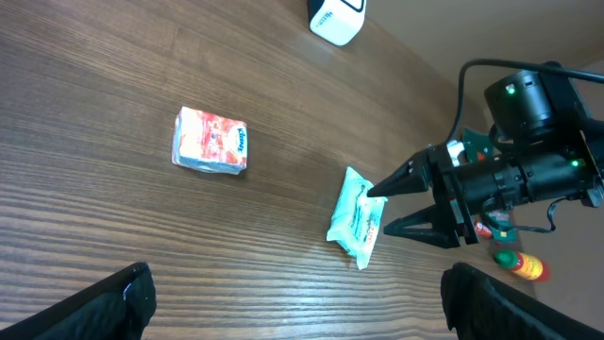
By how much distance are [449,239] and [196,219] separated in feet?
0.875

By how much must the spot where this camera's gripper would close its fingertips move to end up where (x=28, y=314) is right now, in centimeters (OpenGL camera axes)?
(-18.6, -6.5, -11.2)

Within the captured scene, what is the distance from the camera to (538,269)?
0.675 m

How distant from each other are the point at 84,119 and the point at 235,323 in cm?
23.1

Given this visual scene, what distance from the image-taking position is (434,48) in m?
0.770

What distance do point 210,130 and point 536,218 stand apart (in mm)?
855

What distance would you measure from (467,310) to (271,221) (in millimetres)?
282

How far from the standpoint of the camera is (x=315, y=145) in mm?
440

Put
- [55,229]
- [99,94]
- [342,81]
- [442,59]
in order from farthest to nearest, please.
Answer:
[442,59] → [342,81] → [99,94] → [55,229]

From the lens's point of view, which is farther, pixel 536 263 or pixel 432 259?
pixel 536 263

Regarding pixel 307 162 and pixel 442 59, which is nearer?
pixel 307 162

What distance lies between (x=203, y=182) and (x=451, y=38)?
70.9 centimetres

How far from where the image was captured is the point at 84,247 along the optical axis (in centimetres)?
23.8

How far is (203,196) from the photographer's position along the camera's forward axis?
1.022 ft

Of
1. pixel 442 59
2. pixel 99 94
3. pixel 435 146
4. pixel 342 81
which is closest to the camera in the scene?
pixel 99 94

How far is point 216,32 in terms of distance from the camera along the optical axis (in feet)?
1.285

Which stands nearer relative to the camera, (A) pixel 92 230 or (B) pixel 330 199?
(A) pixel 92 230

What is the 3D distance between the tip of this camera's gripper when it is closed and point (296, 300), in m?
0.269

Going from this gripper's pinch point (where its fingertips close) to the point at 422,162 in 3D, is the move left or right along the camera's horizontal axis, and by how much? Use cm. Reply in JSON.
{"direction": "right", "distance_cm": 12.8}

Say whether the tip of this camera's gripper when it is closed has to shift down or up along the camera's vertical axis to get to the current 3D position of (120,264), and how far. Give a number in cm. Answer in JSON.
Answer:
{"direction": "down", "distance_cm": 4.3}

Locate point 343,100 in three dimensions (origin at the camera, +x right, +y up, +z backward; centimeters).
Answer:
(7.0, 11.9, -52.1)

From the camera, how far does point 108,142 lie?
0.893 ft

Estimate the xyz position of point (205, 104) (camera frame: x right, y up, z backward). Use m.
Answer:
(-0.111, 0.075, -0.348)

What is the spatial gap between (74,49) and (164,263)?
0.698 ft

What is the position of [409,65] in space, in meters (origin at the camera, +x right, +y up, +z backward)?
(0.256, 0.253, -0.736)

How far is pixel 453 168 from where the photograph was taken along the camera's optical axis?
0.301 meters

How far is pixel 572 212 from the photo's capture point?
73.1 cm
